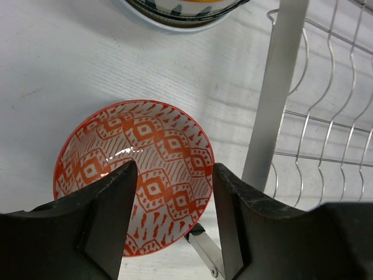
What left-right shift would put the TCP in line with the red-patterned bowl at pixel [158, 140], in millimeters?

left: 15 mm

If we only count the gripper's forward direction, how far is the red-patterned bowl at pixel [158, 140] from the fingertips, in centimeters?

4.2 cm

